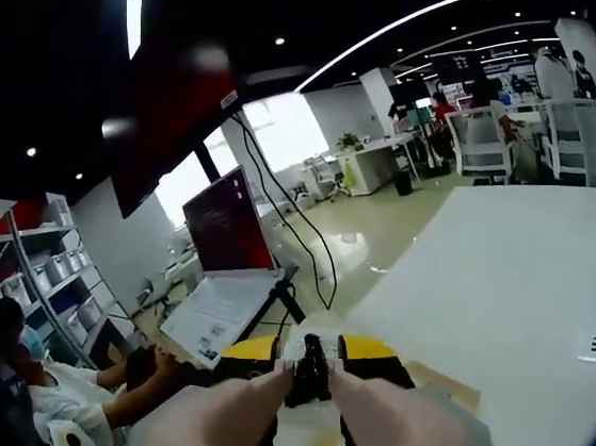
<question>How much more depth does pixel <306, 81> have than pixel <306, 367>, in feet?</question>
<answer>13.9</answer>
<question>Can you tell how far pixel <151, 268> is from the camera, in feet?</question>
<answer>11.1</answer>
<question>Give the depth of the laptop located at <226, 276> relative to the camera. In feet, please.</question>
<answer>1.9</answer>
<question>How far is pixel <338, 269> away from the laptop located at <226, 276>, in feet?</question>
<answer>5.3</answer>
